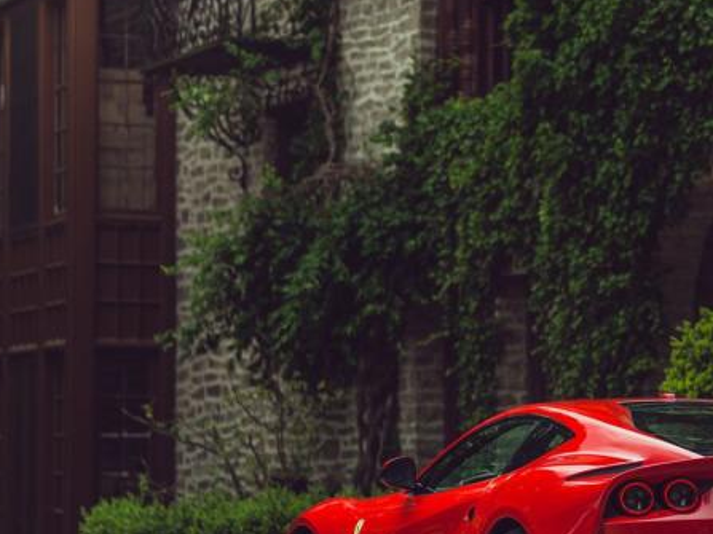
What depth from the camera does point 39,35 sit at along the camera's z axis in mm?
27550

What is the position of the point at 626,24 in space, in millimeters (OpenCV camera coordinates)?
(1962, -1764, 18164)

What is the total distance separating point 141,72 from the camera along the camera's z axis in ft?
87.1

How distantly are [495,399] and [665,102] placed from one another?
13.2 ft

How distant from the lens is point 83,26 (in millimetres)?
26774

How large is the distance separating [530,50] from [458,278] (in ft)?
8.26

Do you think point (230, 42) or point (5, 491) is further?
point (5, 491)

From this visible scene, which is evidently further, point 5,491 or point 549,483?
point 5,491

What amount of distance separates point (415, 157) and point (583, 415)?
11096 millimetres

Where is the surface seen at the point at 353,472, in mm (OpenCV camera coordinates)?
(-30, 1918, 23232)

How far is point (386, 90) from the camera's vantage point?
897 inches

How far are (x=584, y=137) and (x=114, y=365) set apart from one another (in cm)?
922

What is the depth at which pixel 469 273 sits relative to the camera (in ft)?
68.4

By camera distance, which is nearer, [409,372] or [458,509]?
[458,509]

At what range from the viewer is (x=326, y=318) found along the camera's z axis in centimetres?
2259

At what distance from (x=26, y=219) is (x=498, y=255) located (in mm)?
8834

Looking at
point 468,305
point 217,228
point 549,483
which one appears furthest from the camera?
point 217,228

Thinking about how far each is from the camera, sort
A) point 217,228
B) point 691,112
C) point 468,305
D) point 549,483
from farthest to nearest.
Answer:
point 217,228
point 468,305
point 691,112
point 549,483

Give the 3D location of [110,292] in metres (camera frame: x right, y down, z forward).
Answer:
(-2.62, 0.27, 26.55)

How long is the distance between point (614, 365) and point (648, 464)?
8368mm

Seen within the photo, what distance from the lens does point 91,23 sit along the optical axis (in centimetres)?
2678

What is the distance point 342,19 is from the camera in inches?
930

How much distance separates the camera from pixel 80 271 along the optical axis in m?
26.4
